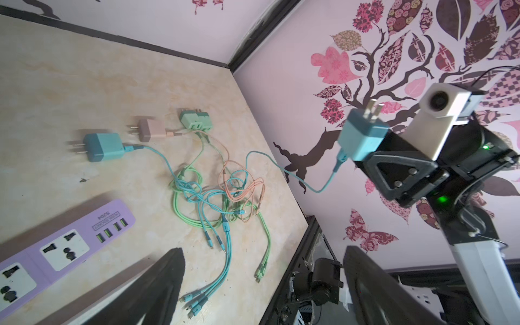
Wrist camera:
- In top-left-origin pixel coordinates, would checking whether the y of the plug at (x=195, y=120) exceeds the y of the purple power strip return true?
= no
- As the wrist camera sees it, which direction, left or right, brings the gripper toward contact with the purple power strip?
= left
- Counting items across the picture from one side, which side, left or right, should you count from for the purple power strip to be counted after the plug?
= right
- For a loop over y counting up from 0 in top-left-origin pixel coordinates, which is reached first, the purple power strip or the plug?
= the plug
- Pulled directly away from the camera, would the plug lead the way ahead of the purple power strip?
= yes
